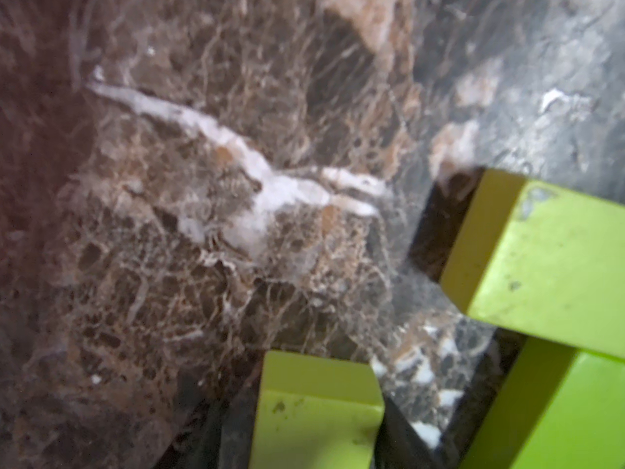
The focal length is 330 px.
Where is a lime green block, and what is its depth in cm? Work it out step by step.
Pixel: (311, 453)
Endpoints: (251, 440), (371, 459)
Size in the image = √((371 − 251)² + (459 − 440)²) = 121 px
True size ≈ 3.0 cm
Depth = focal length × true size / size in the image = 330 × 3.0 / 121 = 8.2 cm
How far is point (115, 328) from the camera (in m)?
0.090
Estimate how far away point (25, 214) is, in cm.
8.1
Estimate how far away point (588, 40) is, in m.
0.070
